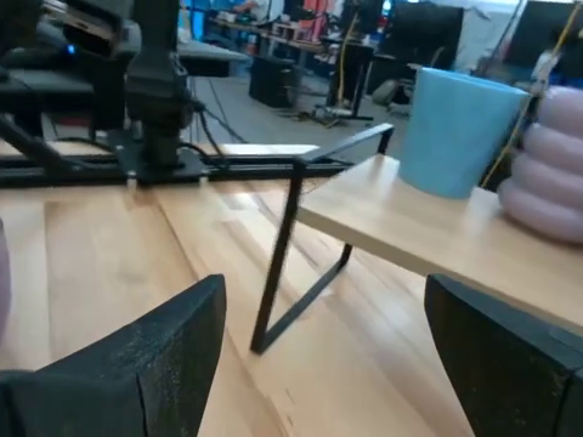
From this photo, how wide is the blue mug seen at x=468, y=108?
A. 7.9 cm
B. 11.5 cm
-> A. 7.9 cm
